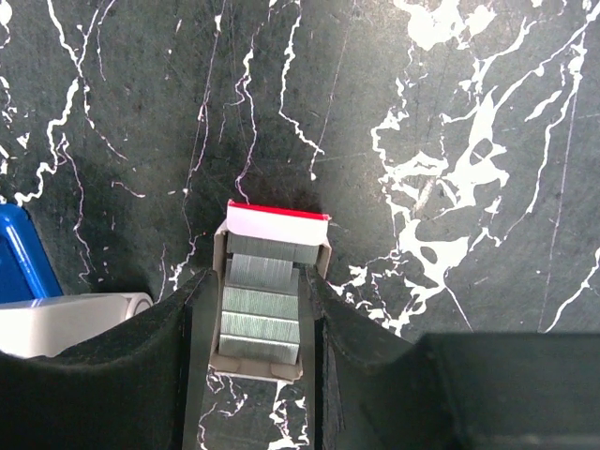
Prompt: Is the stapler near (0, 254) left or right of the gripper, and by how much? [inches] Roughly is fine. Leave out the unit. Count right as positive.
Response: -4

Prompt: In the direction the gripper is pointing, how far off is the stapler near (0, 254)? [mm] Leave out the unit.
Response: 10

